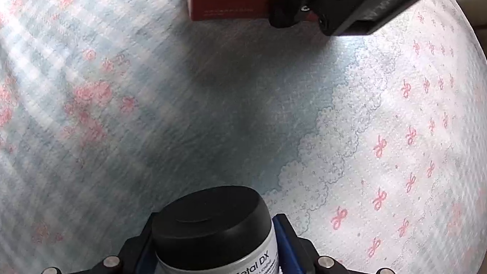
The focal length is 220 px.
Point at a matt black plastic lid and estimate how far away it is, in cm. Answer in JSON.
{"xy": [209, 229], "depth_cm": 7.9}
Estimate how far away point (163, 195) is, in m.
0.124
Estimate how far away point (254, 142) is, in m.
0.126
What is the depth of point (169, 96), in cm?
12.0
